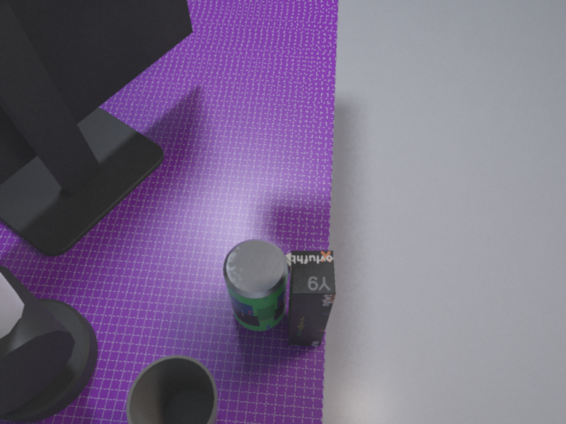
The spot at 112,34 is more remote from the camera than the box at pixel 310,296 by 182mm.
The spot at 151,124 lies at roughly 719mm from the camera.
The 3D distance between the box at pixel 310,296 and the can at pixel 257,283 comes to 75mm.
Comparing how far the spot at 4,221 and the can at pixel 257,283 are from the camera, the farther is the spot at 4,221.
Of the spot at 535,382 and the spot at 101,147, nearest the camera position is the spot at 101,147.
